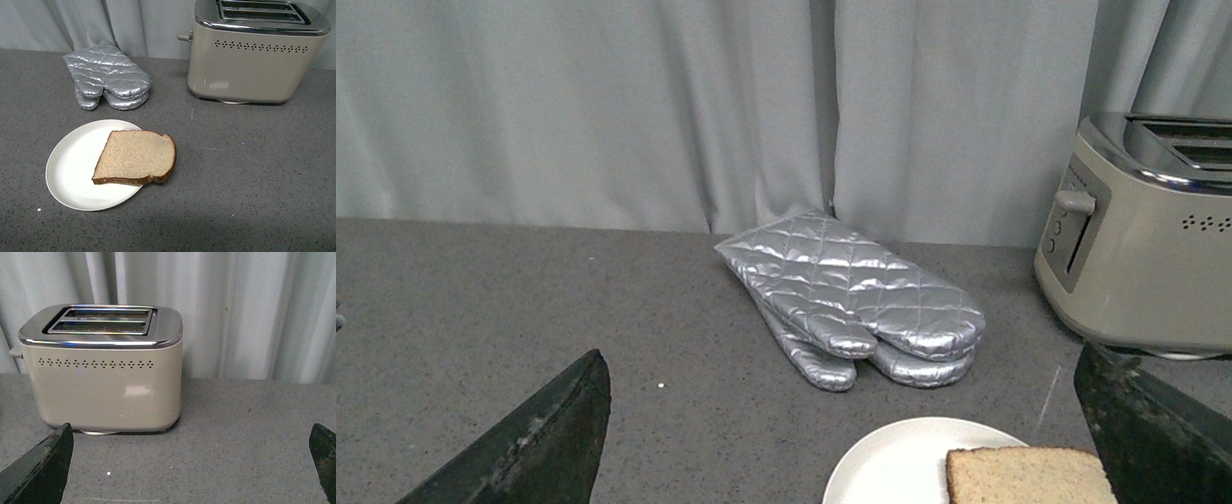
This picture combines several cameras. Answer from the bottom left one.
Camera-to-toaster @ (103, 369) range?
42.1 centimeters
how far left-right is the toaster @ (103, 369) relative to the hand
9.5 centimeters to the left
